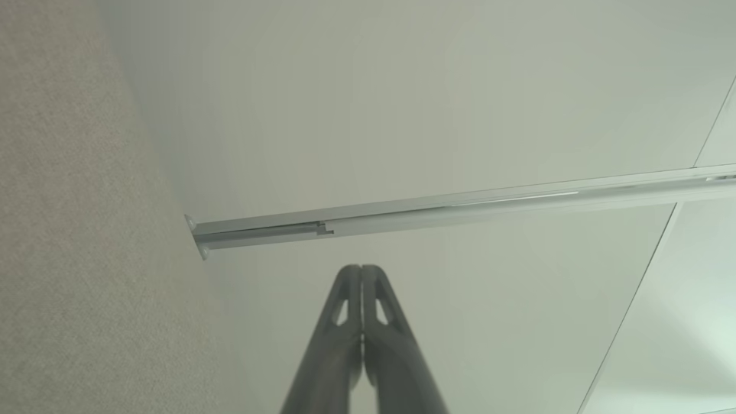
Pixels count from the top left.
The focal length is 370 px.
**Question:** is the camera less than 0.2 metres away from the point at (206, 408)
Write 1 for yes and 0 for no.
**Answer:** 0

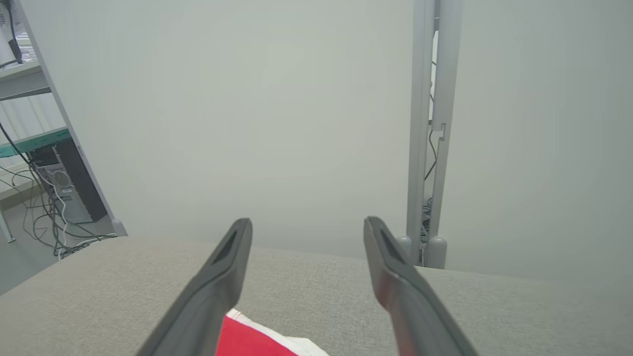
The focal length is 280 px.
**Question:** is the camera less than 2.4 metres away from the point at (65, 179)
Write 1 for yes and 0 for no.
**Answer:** 1

